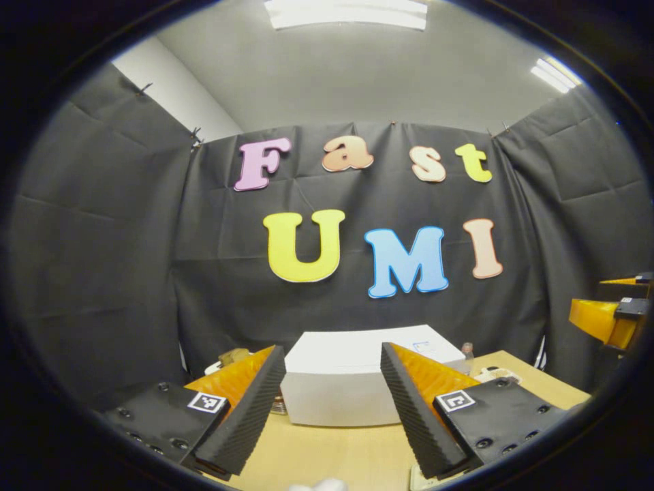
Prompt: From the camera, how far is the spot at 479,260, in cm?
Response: It's about 82.5 cm away.

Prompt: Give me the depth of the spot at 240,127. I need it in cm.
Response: That's 256.0 cm.

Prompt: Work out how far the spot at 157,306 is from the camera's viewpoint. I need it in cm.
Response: Maybe 71.9 cm.

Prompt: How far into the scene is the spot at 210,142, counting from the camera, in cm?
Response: About 112.4 cm.

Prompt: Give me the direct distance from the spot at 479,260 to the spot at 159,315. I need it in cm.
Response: ~148.2 cm

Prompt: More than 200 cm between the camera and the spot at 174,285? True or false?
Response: false

